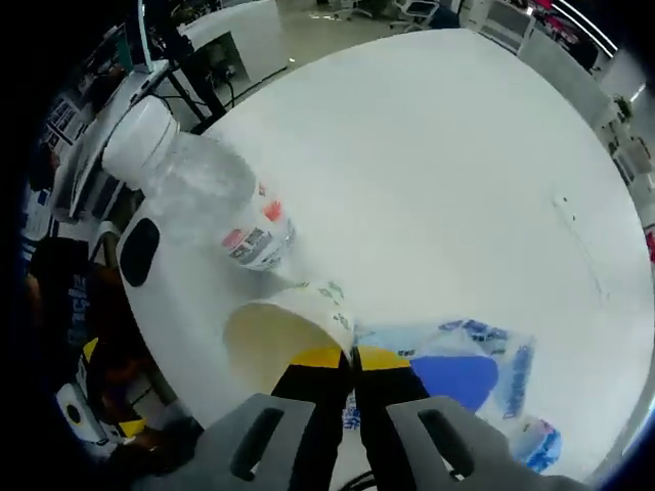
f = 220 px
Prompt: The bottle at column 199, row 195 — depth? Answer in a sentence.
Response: From the viewpoint of this photo, the bottle at column 199, row 195 is 7.3cm away.

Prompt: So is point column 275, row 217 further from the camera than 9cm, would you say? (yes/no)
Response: Yes

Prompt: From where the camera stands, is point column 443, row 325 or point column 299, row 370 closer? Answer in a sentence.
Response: Measured from the camera, the closer of point column 443, row 325 and point column 299, row 370 is point column 299, row 370.

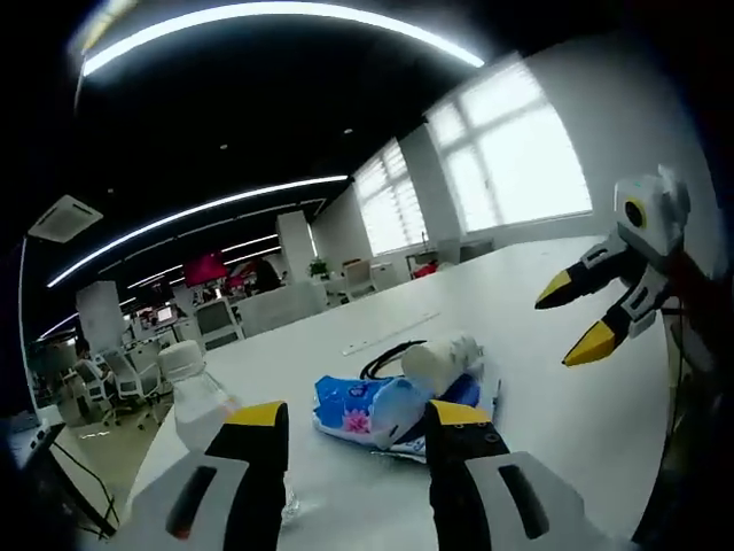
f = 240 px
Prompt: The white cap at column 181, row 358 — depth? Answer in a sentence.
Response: From the viewpoint of this photo, the white cap at column 181, row 358 is 12.1cm away.

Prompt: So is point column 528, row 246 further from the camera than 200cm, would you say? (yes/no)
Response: No

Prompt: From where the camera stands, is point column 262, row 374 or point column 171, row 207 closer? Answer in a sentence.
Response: Measured from the camera, the closer of point column 262, row 374 and point column 171, row 207 is point column 262, row 374.

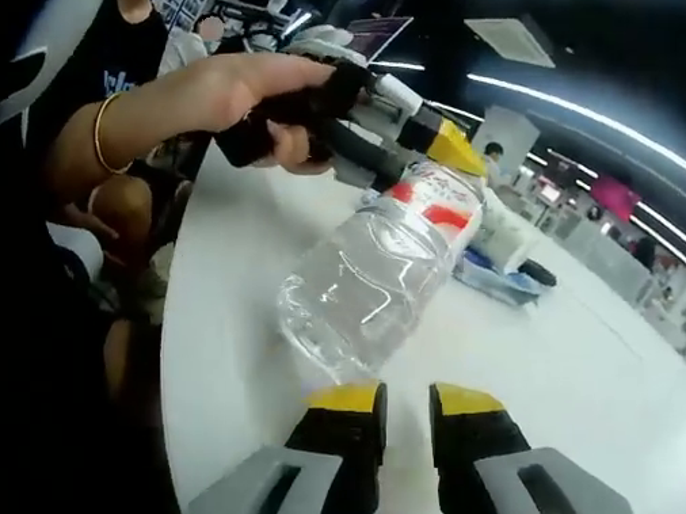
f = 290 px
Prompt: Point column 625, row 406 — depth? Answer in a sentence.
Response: From the viewpoint of this photo, point column 625, row 406 is 16.0cm away.

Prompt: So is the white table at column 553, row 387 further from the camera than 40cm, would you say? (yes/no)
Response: No

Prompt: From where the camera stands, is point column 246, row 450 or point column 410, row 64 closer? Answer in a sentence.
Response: Measured from the camera, the closer of point column 246, row 450 and point column 410, row 64 is point column 246, row 450.

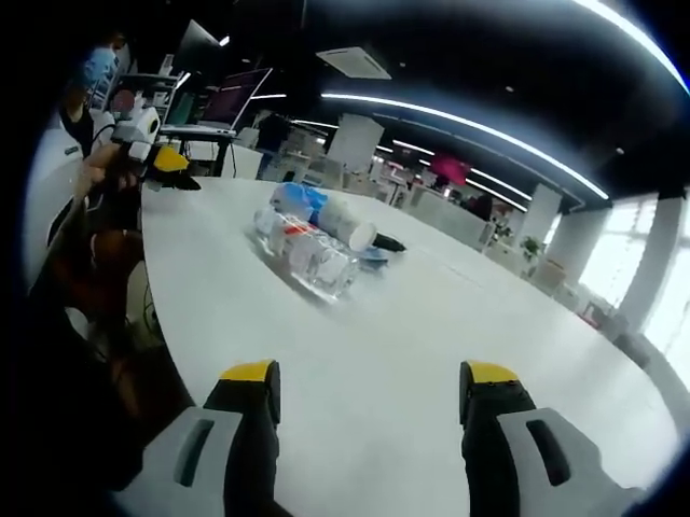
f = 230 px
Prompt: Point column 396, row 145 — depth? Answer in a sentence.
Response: From the viewpoint of this photo, point column 396, row 145 is 415.9cm away.

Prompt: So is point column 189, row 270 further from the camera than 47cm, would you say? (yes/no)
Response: No

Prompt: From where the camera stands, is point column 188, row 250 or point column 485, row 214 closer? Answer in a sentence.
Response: Measured from the camera, the closer of point column 188, row 250 and point column 485, row 214 is point column 188, row 250.

